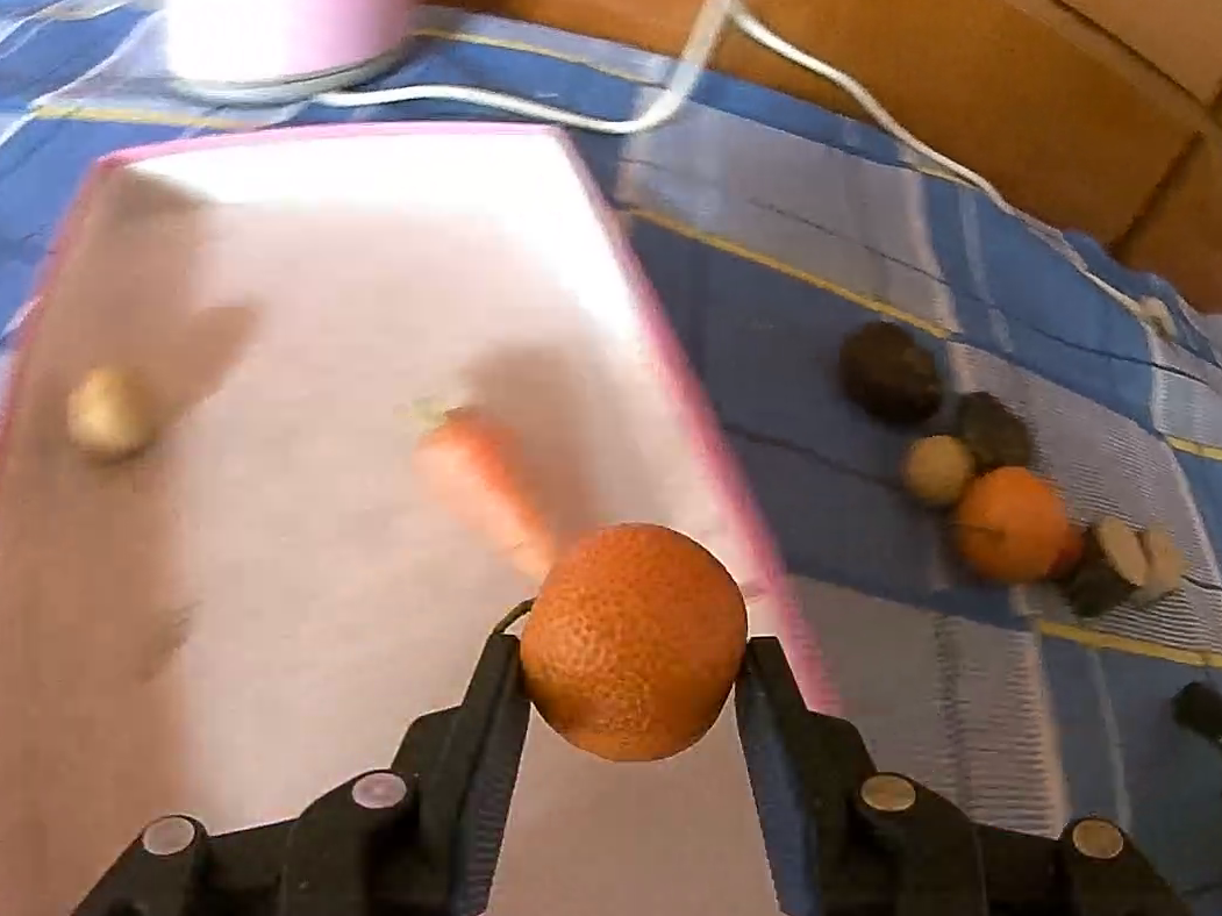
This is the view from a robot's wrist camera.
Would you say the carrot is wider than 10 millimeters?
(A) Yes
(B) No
A
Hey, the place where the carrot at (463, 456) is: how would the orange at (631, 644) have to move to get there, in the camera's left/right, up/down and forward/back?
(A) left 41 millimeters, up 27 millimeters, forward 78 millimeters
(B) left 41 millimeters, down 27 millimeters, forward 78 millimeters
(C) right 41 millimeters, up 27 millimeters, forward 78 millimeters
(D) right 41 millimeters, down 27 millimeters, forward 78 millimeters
A
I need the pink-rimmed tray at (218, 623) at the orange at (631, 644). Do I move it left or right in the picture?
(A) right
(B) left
A
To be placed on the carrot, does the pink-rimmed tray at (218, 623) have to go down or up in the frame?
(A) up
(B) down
A
